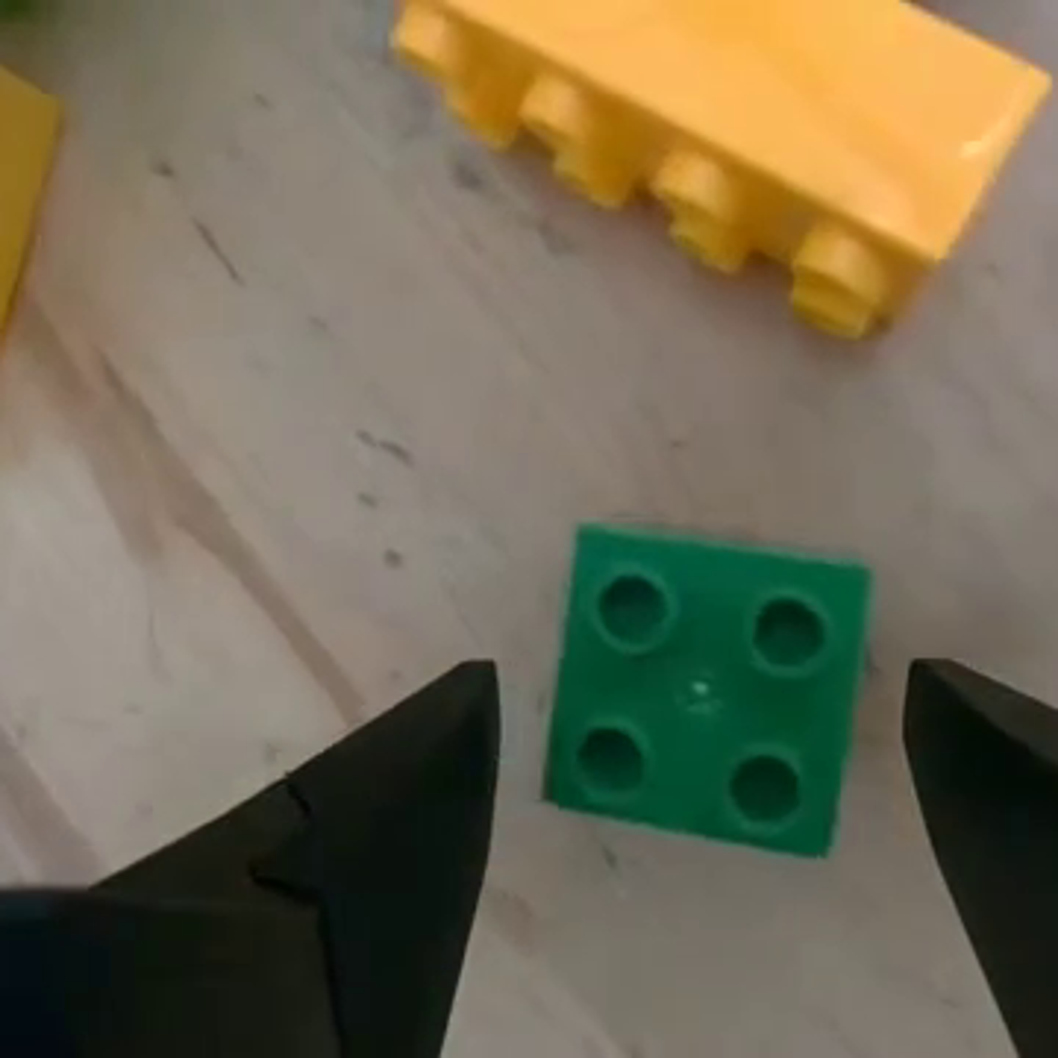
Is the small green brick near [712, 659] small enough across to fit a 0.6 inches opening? No.
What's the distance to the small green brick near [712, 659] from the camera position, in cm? About 10.2 centimeters.
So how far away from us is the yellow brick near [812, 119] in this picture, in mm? Its depth is about 85 millimeters.
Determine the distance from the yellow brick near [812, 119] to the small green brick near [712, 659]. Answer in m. ~0.054 meters
